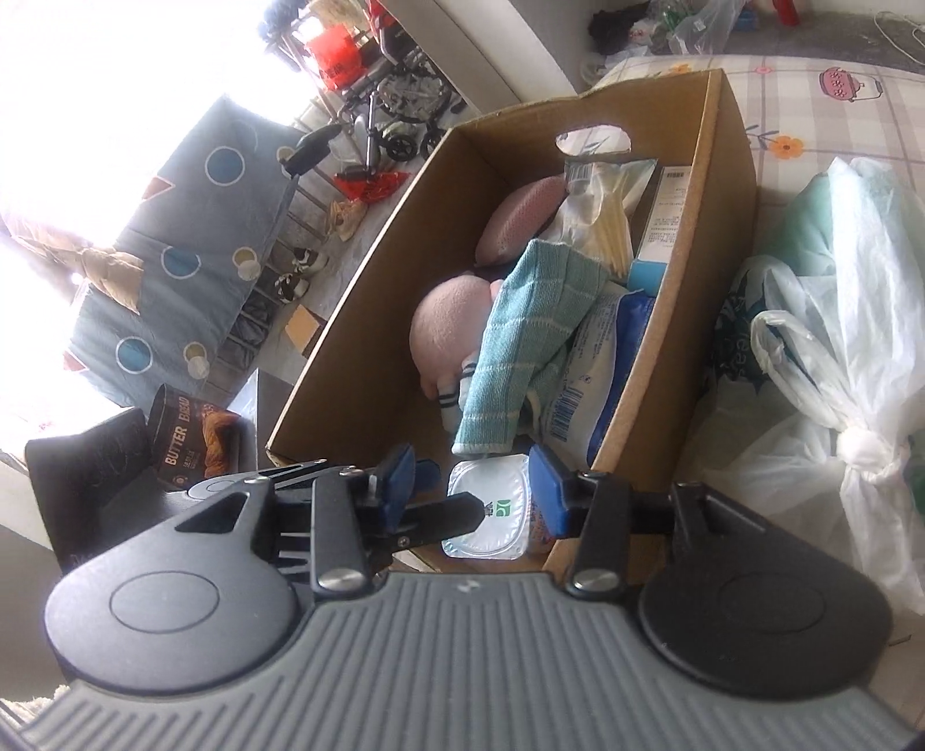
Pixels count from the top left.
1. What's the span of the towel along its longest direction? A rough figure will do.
A ruler laid along the towel would read about 155 millimetres.
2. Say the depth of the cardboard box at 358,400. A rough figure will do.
The range from the camera to the cardboard box at 358,400 is 398 millimetres.
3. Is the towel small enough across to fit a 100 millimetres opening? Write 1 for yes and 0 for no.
1
